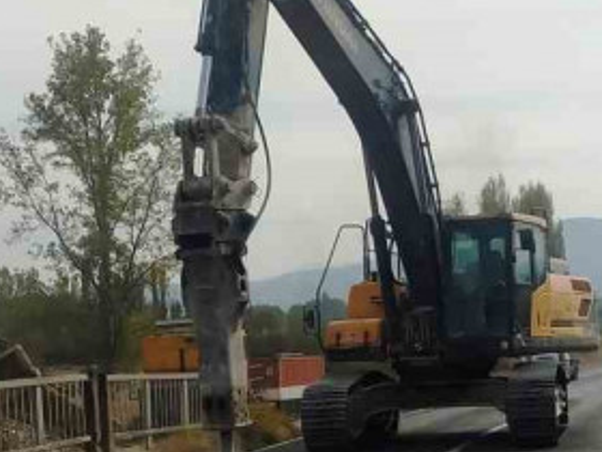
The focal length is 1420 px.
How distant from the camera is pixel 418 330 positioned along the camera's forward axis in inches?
844

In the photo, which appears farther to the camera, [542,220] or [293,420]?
[293,420]

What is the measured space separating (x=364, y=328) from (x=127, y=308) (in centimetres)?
2004

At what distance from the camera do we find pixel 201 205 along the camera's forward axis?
14760 mm

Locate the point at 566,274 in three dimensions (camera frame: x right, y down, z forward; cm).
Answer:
(458, 83, 2430)

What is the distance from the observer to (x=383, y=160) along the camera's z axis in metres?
21.1

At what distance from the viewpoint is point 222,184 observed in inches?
588

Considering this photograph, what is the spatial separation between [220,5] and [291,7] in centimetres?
224

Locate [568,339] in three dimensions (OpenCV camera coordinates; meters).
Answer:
(4.24, 1.79, 22.25)

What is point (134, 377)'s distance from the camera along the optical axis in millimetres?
21022

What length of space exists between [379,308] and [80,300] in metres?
20.8

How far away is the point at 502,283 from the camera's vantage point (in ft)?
70.2

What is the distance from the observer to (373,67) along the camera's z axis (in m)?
21.1

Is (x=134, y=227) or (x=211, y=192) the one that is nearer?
(x=211, y=192)

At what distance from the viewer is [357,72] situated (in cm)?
2044

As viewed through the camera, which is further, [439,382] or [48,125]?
[48,125]

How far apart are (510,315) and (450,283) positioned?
42.9 inches

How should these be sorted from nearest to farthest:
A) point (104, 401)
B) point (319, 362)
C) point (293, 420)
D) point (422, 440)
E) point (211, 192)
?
point (211, 192) → point (104, 401) → point (422, 440) → point (293, 420) → point (319, 362)

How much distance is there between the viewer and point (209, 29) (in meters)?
17.0

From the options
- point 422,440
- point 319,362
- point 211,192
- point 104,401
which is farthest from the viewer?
point 319,362

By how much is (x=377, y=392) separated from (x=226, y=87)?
6558mm

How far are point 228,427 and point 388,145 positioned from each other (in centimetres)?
739

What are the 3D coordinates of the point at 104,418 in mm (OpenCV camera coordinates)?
(-2659, 2604, 19100)
